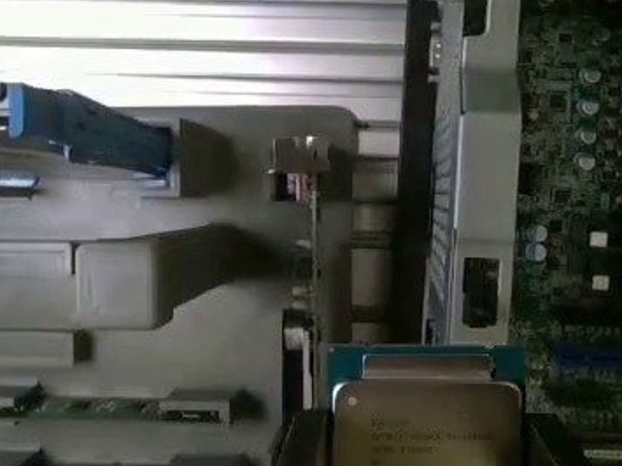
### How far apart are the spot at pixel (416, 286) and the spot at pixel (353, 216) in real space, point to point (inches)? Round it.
I get 2 inches.

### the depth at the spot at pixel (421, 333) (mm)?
Its depth is about 345 millimeters.

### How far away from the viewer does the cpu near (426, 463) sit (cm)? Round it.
Roughly 13 centimeters from the viewpoint.

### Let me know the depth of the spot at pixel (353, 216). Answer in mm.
Estimated at 363 millimeters.

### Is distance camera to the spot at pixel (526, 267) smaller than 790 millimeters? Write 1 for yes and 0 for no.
1

